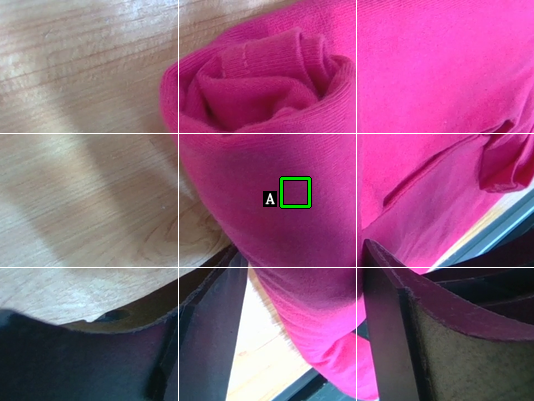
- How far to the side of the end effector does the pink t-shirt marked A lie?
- 0.002 m left
